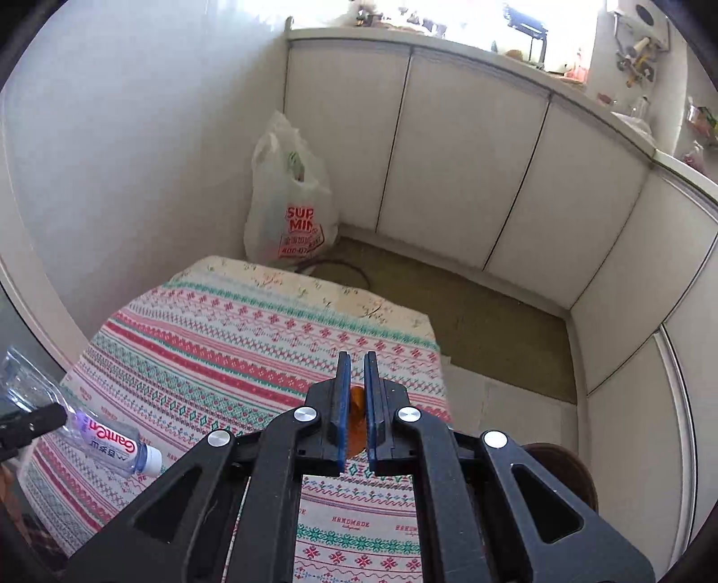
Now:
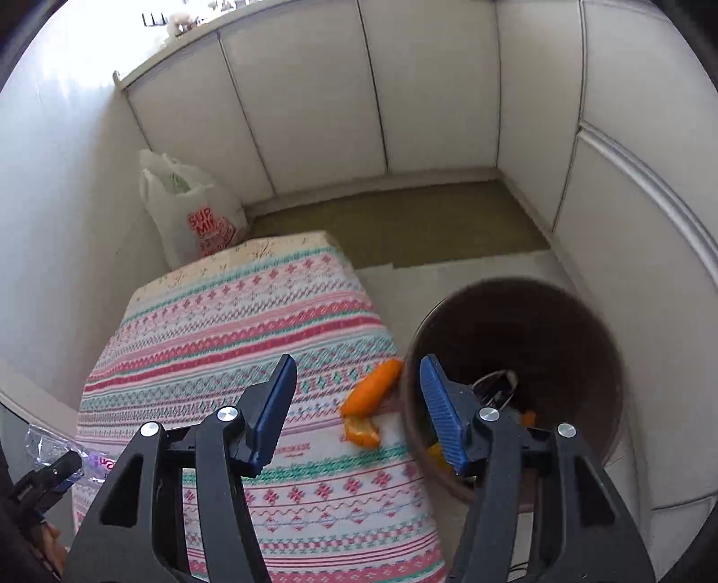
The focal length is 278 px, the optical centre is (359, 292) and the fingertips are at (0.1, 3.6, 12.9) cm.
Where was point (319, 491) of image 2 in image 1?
[359, 560]
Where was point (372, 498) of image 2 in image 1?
[399, 576]
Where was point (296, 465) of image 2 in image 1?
[349, 535]
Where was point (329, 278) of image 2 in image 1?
[431, 379]
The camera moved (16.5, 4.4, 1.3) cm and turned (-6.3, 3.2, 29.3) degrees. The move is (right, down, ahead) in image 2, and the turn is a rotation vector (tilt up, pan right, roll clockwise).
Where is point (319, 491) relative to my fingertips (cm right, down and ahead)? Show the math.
In image 1: (359, 560)
Lens distortion: too large to triangulate
Estimated depth ~ 21.4 cm
Right of the camera ~ -3.9 cm
Down from the camera ~ 19.1 cm
From the fingertips = (right, down, depth) - fingertips = (-3.9, 19.1, 21.4) - (0.1, 3.6, 12.9) = (-4.0, 15.5, 8.5) cm
Between the fingers? no
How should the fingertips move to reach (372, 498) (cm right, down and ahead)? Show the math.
In image 1: (399, 576)
Lens distortion: too large to triangulate
Estimated depth ~ 20.3 cm
Right of the camera ~ 1.2 cm
Down from the camera ~ 18.9 cm
From the fingertips = (right, down, depth) - fingertips = (1.2, 18.9, 20.3) - (0.1, 3.6, 12.9) = (1.1, 15.3, 7.4) cm
Between the fingers? no
